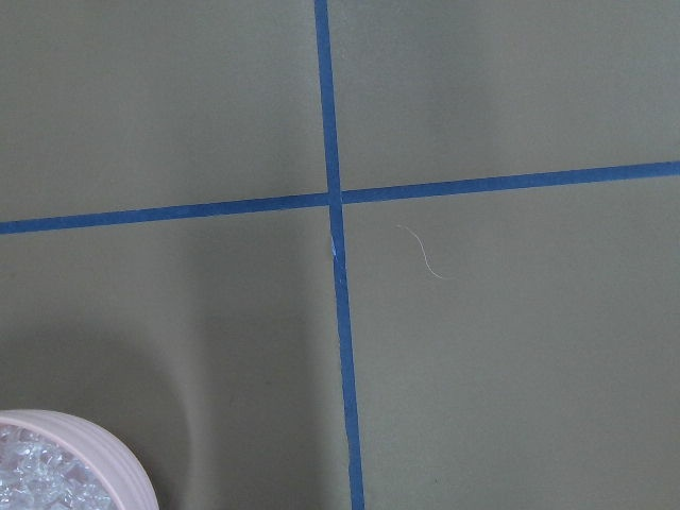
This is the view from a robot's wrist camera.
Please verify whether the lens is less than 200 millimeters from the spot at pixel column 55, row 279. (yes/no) no
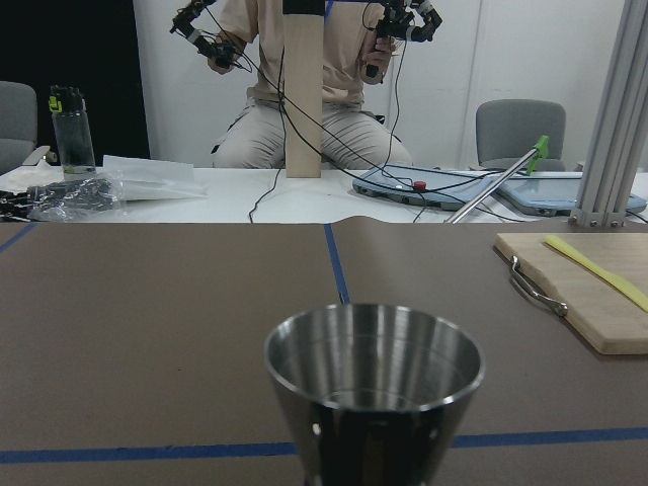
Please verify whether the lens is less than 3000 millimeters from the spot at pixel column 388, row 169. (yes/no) yes
